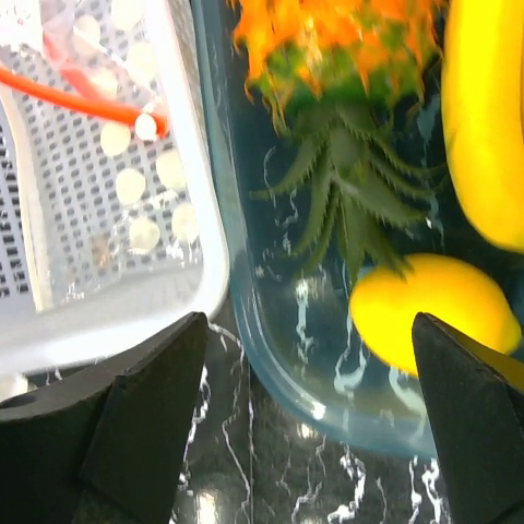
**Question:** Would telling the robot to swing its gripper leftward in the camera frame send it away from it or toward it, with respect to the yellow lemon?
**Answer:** away from it

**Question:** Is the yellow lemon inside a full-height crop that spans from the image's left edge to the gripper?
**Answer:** no

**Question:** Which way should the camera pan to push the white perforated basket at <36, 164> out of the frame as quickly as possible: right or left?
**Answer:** right

